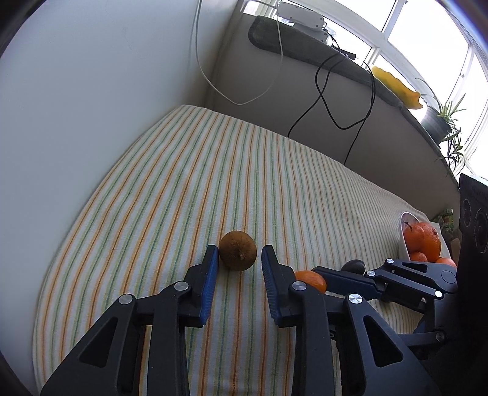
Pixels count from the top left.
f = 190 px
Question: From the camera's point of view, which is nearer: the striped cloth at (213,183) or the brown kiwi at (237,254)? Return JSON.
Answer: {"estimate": "brown kiwi"}

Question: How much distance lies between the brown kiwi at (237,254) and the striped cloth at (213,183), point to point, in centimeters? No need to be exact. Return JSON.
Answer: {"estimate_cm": 8}

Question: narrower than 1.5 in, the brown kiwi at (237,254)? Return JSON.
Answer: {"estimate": true}

